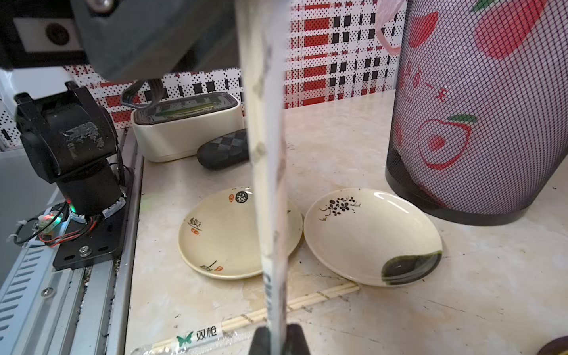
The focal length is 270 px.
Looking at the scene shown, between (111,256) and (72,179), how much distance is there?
10.0 centimetres

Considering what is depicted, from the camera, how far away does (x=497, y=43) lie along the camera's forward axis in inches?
9.85

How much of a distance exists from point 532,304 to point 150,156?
21.84 inches

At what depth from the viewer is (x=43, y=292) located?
261 mm

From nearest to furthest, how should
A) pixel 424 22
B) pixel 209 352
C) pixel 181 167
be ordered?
pixel 209 352 → pixel 424 22 → pixel 181 167

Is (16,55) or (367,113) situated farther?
(367,113)

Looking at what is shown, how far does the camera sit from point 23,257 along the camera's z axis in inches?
12.00

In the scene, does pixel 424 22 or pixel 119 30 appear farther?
pixel 424 22

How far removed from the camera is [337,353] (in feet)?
0.713

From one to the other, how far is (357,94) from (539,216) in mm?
574

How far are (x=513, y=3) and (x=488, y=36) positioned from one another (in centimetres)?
2.5

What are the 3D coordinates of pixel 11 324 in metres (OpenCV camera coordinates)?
(-0.261, 0.132, 0.238)

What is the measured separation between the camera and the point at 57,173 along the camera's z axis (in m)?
0.291

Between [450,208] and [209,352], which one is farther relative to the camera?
[450,208]

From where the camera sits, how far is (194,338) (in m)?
0.227

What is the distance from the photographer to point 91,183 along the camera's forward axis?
0.327 m

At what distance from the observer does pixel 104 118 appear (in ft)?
1.028

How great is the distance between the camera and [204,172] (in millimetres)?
465

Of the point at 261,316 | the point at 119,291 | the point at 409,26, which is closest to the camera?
the point at 261,316

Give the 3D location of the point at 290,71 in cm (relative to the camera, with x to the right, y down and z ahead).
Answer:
(1.6, -25.6, 72.0)

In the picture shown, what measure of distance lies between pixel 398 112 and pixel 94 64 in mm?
366

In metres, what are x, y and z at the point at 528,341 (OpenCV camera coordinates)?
(0.209, 0.131, 0.225)

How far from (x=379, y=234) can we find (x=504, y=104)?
17.1 centimetres
